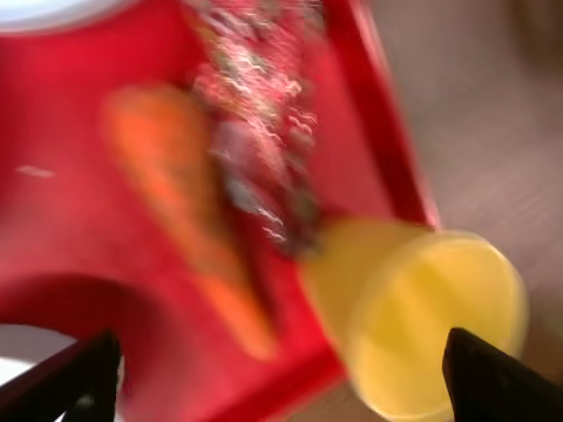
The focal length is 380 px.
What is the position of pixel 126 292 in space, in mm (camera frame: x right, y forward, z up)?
(-78, 191, -41)

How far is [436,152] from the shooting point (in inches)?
8.98

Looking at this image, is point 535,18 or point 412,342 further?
point 535,18

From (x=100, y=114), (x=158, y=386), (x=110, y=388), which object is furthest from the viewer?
(x=158, y=386)

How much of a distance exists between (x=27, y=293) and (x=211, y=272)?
8.8 centimetres

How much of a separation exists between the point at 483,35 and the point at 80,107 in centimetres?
22.2

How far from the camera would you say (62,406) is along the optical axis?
0.072 metres

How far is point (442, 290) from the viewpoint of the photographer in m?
0.146

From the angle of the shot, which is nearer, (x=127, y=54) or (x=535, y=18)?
(x=127, y=54)

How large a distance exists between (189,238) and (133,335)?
71 mm

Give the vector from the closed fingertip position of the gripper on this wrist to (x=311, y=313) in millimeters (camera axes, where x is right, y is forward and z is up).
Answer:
(17, 127, -26)

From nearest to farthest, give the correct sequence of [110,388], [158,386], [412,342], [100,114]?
[110,388] → [412,342] → [100,114] → [158,386]

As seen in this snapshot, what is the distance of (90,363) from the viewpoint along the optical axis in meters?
0.081

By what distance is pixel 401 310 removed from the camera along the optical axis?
147 mm

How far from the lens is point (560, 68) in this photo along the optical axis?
0.789 feet

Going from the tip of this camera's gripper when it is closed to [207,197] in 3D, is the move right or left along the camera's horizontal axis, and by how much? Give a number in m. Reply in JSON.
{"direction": "left", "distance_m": 0.032}

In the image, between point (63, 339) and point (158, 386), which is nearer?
point (63, 339)

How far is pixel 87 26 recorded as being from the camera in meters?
0.163

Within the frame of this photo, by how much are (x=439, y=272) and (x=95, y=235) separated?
0.503 feet

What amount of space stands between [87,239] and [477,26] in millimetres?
242

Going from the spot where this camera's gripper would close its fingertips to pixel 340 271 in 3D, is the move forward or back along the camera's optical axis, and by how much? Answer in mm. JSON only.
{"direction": "forward", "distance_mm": 69}

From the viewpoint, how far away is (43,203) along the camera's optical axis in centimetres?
17.3

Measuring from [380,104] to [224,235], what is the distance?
0.104 metres

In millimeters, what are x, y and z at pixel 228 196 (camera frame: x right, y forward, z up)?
(-25, 182, 7)

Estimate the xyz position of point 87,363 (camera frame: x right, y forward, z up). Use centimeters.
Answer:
(-4.1, 7.9, -3.2)

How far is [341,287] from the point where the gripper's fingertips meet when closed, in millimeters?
66

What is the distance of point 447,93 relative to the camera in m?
0.222
